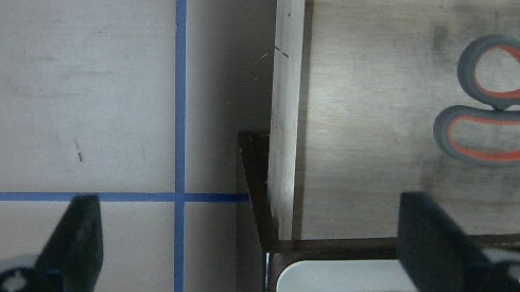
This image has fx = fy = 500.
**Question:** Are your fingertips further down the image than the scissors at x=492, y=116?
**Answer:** Yes.

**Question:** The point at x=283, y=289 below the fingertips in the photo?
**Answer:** Yes.

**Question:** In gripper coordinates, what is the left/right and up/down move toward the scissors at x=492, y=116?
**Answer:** 19.3 cm right / 3.5 cm down.

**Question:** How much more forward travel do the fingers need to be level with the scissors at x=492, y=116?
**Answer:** 21.4 cm.

